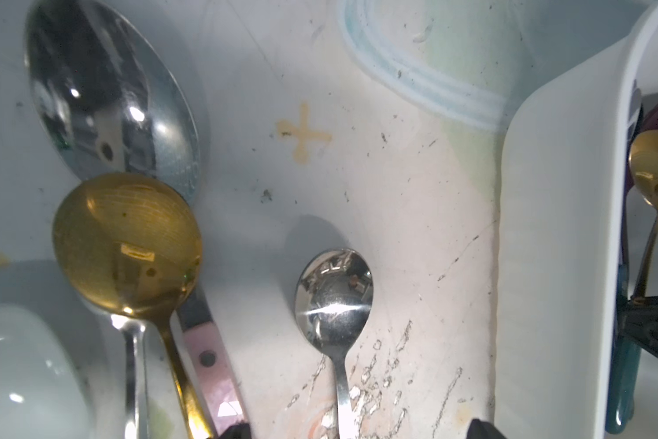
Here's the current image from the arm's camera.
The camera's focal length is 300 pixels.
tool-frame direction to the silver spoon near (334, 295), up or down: Up
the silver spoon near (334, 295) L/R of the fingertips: Left
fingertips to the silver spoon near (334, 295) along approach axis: 36 millimeters
